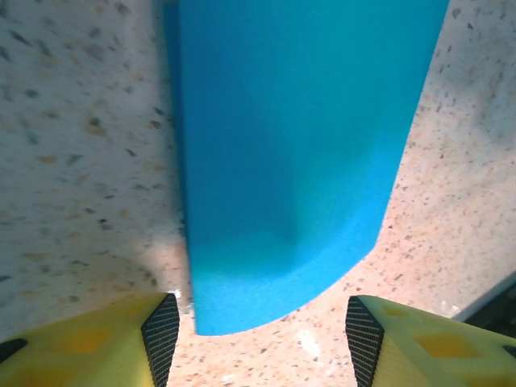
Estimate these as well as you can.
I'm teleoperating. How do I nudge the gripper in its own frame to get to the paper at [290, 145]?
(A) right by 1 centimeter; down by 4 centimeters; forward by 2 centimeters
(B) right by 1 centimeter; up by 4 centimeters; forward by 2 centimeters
(B)

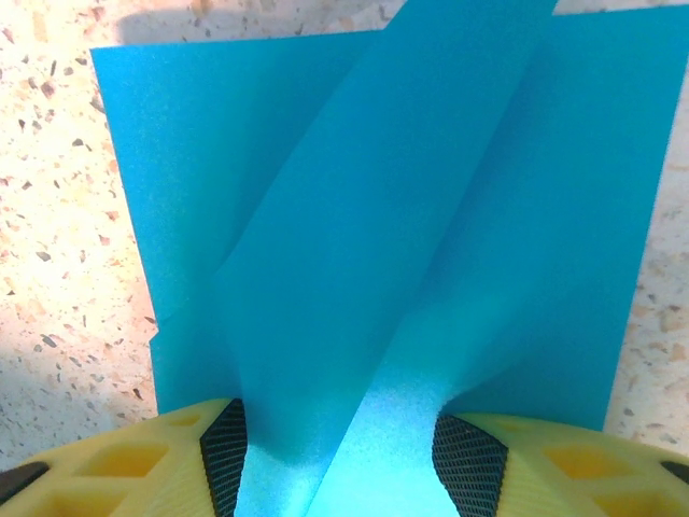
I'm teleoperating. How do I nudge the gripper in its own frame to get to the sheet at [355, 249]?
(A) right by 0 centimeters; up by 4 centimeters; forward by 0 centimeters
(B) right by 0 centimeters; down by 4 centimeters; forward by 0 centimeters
(A)

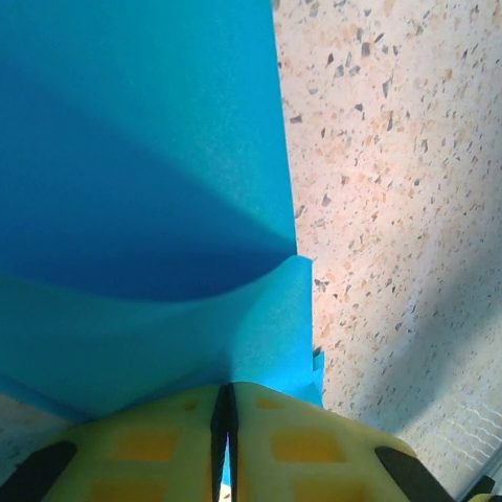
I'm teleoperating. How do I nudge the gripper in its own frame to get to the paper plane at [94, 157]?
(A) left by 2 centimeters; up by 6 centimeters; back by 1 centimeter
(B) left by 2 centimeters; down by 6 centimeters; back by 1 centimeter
(A)

